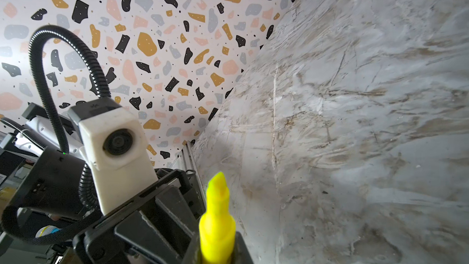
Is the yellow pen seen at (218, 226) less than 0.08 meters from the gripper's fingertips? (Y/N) Y
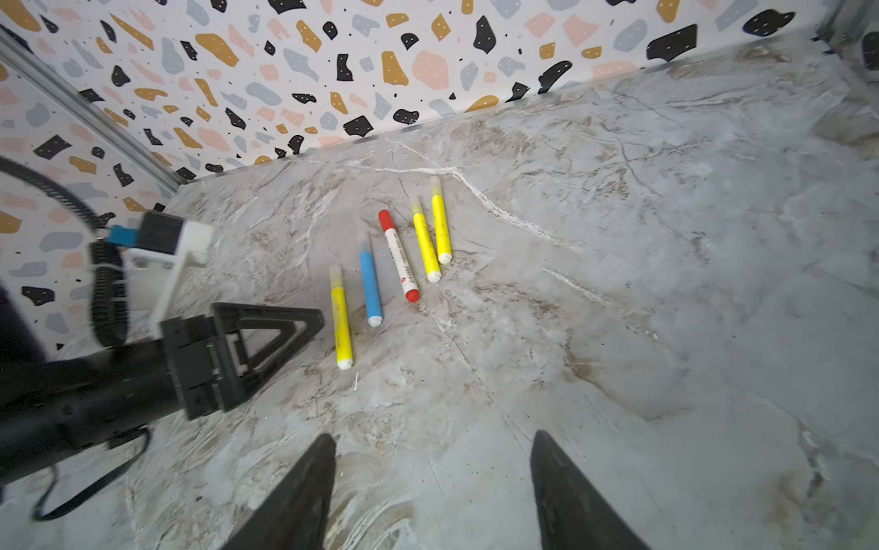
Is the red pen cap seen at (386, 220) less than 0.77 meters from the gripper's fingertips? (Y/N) Y
